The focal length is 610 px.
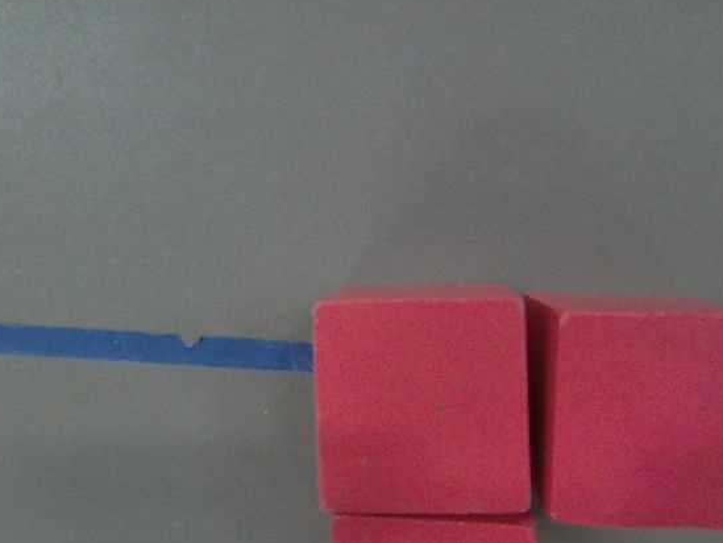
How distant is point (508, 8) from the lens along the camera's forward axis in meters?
0.18

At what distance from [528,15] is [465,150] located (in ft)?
0.14

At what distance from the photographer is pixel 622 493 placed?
0.454 feet

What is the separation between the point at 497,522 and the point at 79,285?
14.6 centimetres

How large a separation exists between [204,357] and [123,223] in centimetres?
5.0

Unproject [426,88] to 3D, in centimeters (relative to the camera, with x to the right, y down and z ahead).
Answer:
(2.0, -5.6, 18.7)

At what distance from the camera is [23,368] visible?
0.20 meters

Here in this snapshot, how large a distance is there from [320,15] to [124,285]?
0.344 ft

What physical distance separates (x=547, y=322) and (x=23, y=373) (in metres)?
0.17

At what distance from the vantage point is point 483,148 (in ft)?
0.61

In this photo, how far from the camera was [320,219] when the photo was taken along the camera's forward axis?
19.2cm

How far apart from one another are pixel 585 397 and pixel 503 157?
80 mm

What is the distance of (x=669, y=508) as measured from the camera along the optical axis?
13.7 cm

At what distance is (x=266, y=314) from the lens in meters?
0.20

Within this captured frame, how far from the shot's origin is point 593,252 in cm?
18.5

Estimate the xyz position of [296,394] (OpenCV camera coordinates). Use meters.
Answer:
(-0.021, 0.039, 0.195)

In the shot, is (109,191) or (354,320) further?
(109,191)

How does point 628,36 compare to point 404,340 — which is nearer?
point 404,340

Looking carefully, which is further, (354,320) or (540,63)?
(540,63)

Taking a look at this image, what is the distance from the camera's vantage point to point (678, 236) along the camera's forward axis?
182mm

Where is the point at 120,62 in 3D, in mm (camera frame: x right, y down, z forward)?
(-76, -65, 195)
